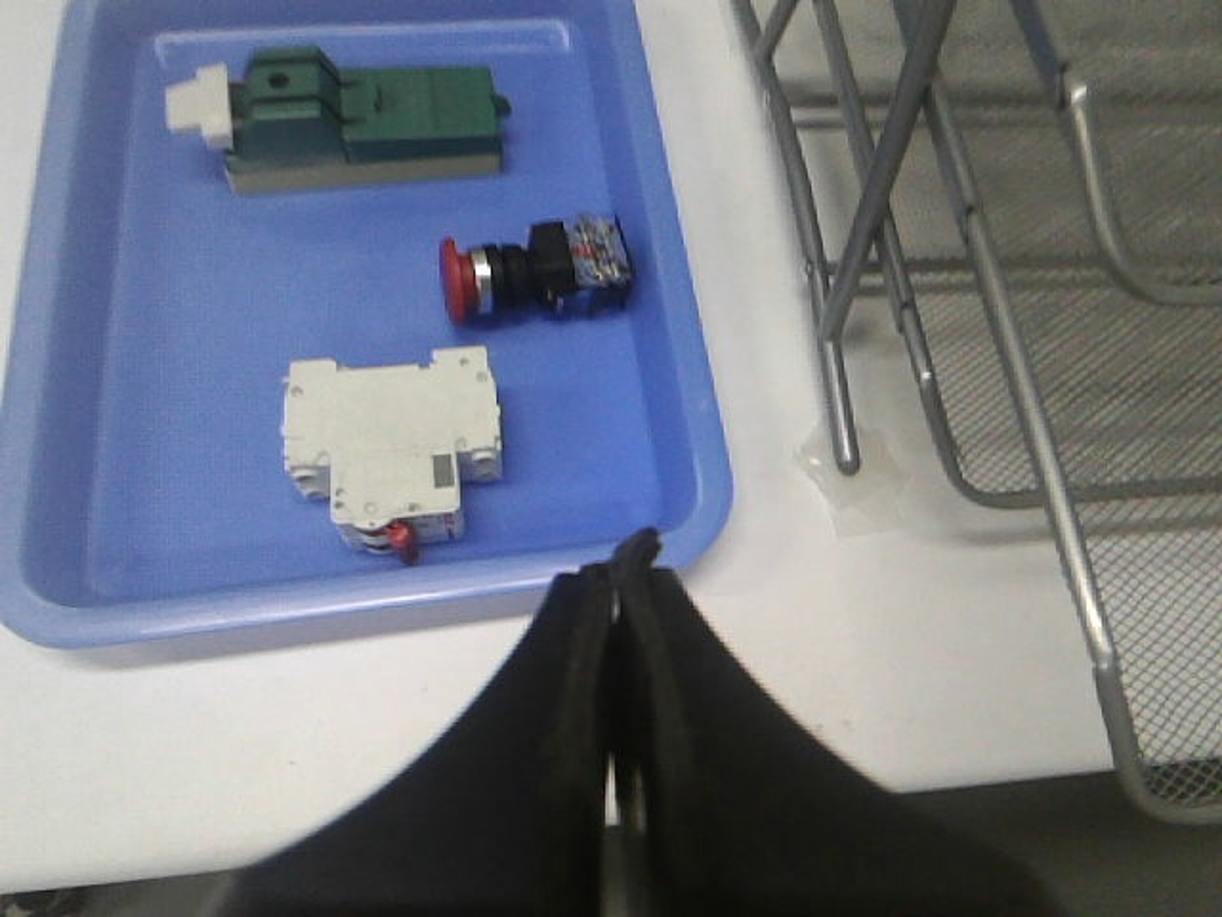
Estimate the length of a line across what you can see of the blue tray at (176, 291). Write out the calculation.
Physical span ~ 26.0 cm
Edge pixels: (16, 322), (697, 322)
Apparent span = 697 - 16 = 681 px
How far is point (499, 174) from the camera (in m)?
0.43
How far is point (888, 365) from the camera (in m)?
0.41
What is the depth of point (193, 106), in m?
0.39
